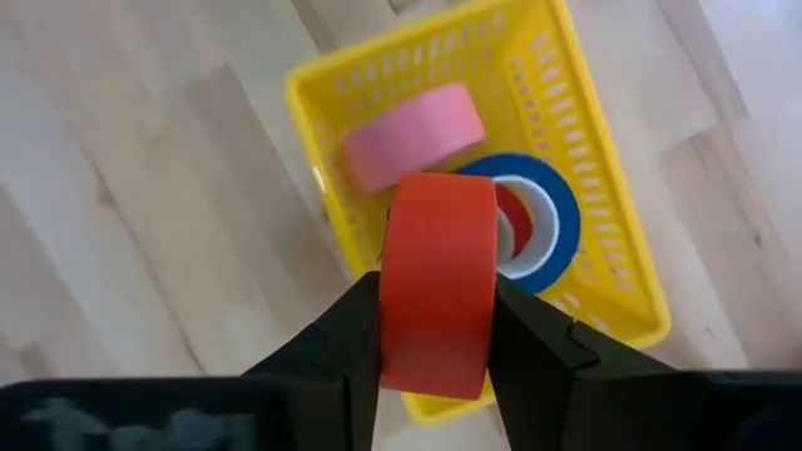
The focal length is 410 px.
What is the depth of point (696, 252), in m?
0.223
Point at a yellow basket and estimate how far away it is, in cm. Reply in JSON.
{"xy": [499, 44], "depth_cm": 19.0}
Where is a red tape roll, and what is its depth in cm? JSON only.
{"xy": [439, 264], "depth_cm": 8.7}
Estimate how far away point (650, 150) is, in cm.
21.8
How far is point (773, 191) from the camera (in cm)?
22.1
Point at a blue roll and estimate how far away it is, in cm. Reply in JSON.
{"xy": [503, 167], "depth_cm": 15.7}
